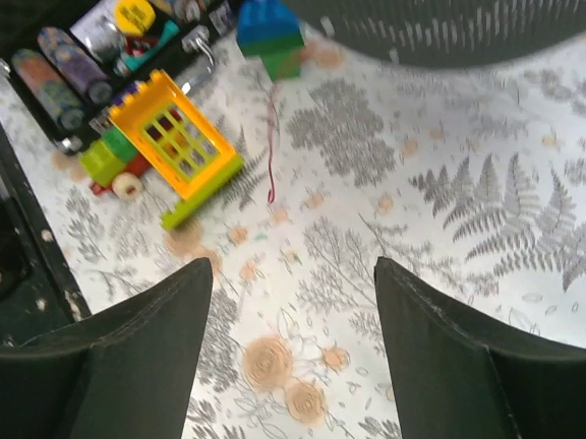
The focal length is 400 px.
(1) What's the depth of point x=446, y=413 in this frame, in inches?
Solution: 3.2in
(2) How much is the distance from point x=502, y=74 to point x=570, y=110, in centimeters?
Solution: 6.6cm
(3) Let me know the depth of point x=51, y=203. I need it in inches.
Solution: 17.9in
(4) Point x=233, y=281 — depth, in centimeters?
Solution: 35.2cm
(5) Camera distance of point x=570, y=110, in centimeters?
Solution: 32.7cm
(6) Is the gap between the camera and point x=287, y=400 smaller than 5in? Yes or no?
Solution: No
